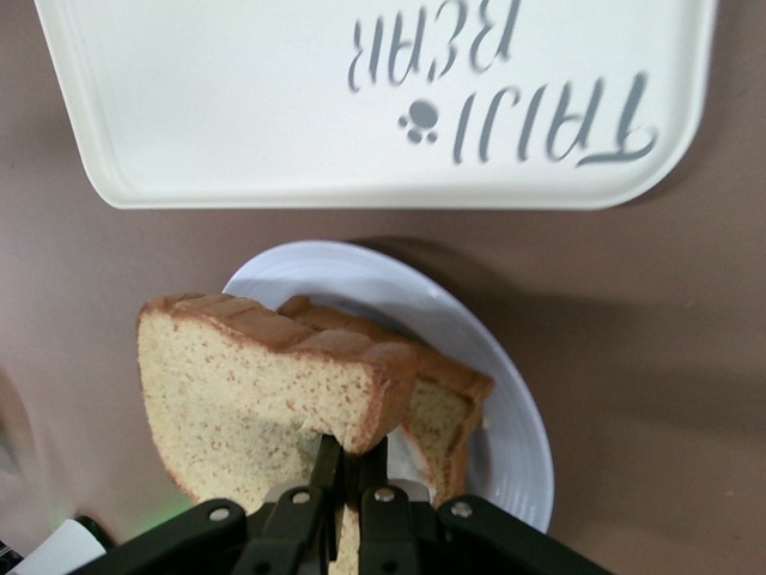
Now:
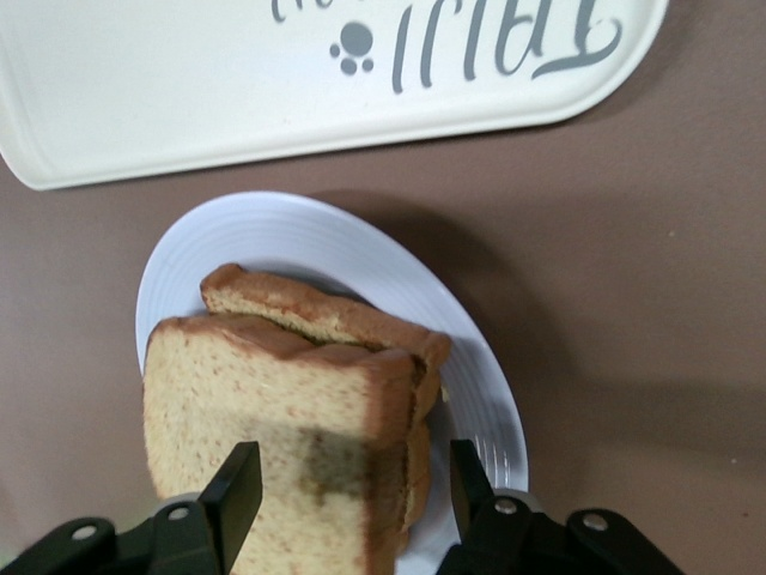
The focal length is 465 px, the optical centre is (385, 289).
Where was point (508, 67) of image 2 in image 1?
[556, 154]
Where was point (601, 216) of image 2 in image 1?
[629, 283]
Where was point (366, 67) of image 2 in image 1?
[430, 139]
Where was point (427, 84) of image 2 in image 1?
[484, 160]
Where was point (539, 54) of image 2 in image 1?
[584, 147]
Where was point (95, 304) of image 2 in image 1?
hidden
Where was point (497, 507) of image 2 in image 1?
on the gripper
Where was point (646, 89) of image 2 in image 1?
[675, 184]
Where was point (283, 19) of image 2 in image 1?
[357, 90]
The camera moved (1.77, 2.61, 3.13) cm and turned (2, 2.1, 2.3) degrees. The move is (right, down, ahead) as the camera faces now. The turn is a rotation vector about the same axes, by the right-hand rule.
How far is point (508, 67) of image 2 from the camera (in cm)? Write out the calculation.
Same point in image 1: (556, 154)
Lens distortion: small
With the camera's turn undone = (556, 154) rotated by (-2, -2.1, -2.3) degrees = (530, 167)
Shift in y = 167 − 67 = 100 px
Pixels from centre = 167 − 289 = -122 px
Depth = (focal length × move down − pixels from centre × move ahead) / shift = (465 × 2.61 − (-122) × 3.13) / 100 = (1213.65 − (-381.86)) / 100 = 1595.51 / 100 = 16.0 cm
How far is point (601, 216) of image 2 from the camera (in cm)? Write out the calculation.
Same point in image 1: (629, 283)
Lens distortion: small
With the camera's turn undone = (629, 283) rotated by (-2, -2.1, -2.3) degrees = (608, 290)
Shift in y = 290 − 216 = 74 px
Pixels from centre = 290 − 289 = 1 px
Depth = (focal length × move down − pixels from centre × move ahead) / shift = (465 × 2.61 − 1 × 3.13) / 74 = (1213.65 − 3.13) / 74 = 1210.52 / 74 = 16.4 cm
